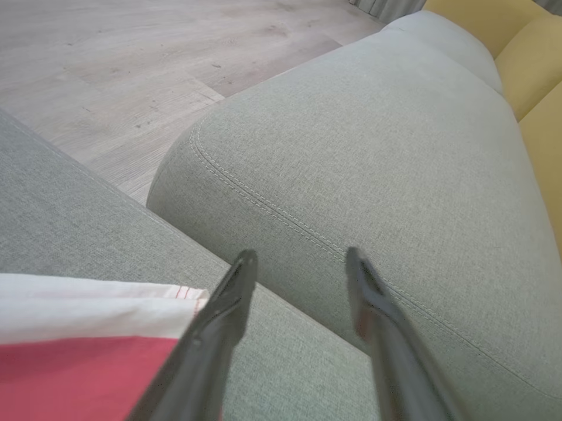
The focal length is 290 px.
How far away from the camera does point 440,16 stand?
1.737 metres

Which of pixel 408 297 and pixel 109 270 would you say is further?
pixel 408 297

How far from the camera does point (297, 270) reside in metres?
0.289

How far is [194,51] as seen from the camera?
112.2 centimetres

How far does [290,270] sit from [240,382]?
15.5 cm

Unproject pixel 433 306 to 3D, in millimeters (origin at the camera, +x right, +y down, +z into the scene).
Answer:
(151, 94, 270)

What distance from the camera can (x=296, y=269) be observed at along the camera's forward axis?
290 millimetres

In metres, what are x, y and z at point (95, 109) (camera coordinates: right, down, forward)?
(-0.469, -0.257, 0.770)

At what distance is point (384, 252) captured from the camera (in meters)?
0.283

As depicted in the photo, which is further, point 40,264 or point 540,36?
point 540,36

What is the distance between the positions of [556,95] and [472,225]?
0.921 meters

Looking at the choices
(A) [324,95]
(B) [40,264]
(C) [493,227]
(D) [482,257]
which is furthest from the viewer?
(A) [324,95]

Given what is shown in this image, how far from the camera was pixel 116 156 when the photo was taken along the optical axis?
0.690m

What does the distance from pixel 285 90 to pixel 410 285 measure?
0.976ft

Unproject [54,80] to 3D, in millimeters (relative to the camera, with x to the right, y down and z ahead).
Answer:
(-587, -337, 786)

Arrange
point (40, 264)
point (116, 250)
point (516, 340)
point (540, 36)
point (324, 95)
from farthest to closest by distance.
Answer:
point (540, 36), point (324, 95), point (516, 340), point (116, 250), point (40, 264)

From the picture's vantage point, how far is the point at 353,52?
2.055 feet

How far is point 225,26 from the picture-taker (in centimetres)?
137.3

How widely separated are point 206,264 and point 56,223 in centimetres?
8.8

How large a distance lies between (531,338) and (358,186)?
9.55 inches

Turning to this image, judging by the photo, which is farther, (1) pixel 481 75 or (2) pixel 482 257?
(1) pixel 481 75

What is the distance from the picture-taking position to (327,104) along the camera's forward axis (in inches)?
15.77

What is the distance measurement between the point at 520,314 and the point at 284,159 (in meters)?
0.303
